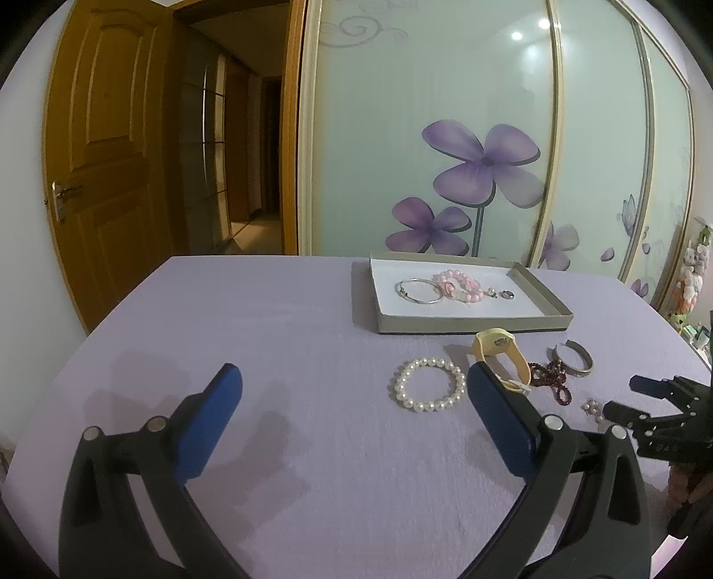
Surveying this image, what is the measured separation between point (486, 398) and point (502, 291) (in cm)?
37.5

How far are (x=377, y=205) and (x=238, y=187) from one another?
2765 millimetres

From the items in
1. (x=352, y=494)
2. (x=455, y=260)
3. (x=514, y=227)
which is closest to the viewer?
(x=352, y=494)

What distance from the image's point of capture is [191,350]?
10.35 inches

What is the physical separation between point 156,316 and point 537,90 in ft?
3.783

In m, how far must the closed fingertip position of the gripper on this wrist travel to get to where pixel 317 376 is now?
0.134

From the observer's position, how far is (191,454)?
0.198 feet

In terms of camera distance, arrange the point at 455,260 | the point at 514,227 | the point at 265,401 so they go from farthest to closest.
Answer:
the point at 514,227, the point at 455,260, the point at 265,401

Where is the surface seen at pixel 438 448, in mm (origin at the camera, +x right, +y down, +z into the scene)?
(66, 126, 186)

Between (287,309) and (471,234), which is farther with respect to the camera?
(471,234)

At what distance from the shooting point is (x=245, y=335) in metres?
0.294

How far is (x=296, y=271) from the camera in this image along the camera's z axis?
44.2 centimetres

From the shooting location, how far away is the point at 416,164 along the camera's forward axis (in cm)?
71.9

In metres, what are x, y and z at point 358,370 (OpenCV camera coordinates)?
(0.002, 0.078, 0.261)

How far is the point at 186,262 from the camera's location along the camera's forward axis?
1.500 feet

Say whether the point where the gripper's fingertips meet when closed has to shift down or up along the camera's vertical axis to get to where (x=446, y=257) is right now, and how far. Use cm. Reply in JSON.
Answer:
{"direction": "up", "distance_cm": 9.4}

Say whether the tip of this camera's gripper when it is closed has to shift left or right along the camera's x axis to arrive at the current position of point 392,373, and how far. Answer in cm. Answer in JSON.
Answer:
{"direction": "right", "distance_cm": 3.7}

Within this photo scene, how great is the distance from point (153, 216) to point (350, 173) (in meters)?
1.219

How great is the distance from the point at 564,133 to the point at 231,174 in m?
3.086

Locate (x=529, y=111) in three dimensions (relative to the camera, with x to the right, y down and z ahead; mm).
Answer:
(565, -584, 609)

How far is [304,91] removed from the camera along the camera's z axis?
0.588 metres

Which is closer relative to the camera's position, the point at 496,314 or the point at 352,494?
the point at 352,494

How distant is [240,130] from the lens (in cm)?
265.1

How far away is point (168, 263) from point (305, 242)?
1.410ft

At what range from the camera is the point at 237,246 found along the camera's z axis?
2.563 metres

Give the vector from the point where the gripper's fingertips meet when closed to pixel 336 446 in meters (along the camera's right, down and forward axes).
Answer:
(-0.014, 0.086, 0.056)

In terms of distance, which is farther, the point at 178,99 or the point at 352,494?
the point at 178,99
